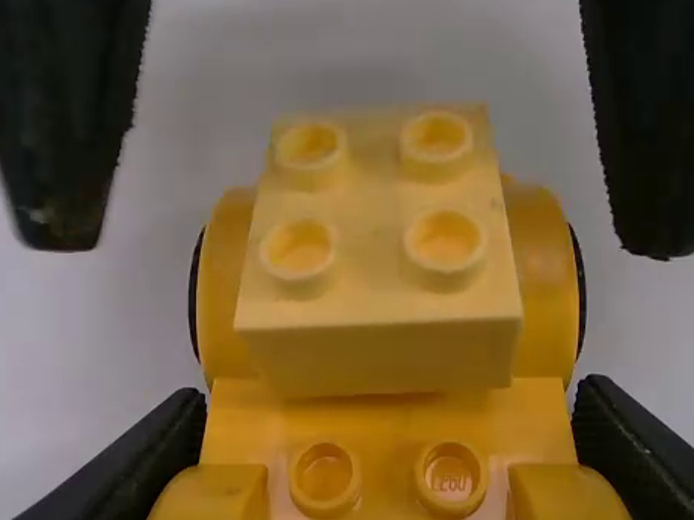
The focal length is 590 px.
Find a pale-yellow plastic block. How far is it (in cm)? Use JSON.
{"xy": [379, 284], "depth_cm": 6.6}
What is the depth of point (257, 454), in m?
0.076
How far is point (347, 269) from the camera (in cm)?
6.8
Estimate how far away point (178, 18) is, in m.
0.175
